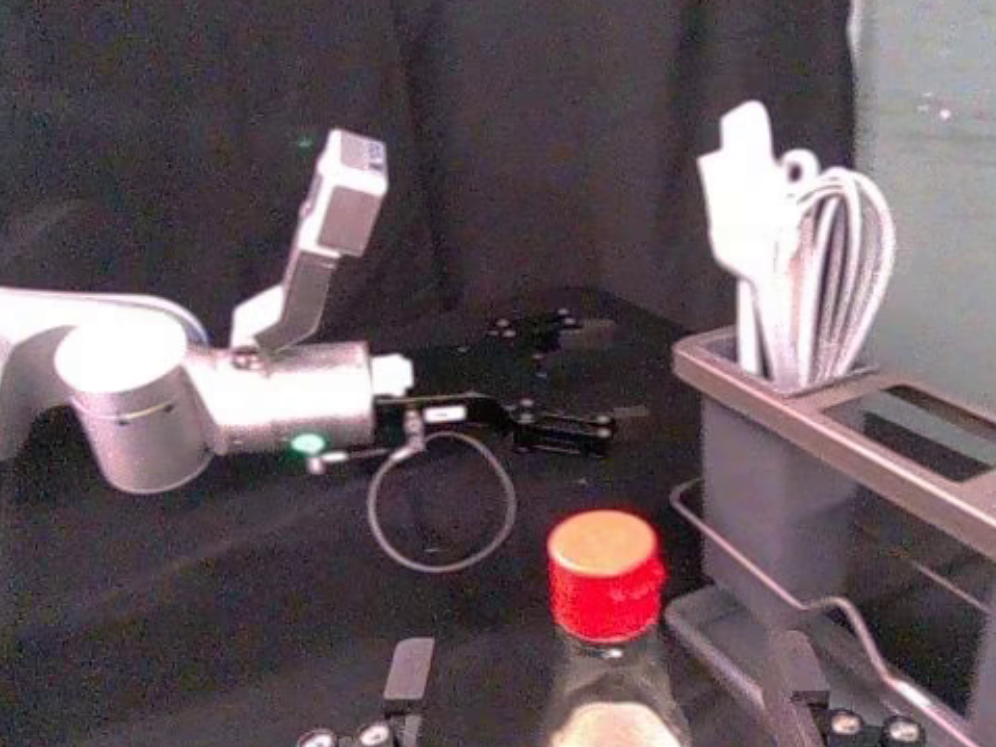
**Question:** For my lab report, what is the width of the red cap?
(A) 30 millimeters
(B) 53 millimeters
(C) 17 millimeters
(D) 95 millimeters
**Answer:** A

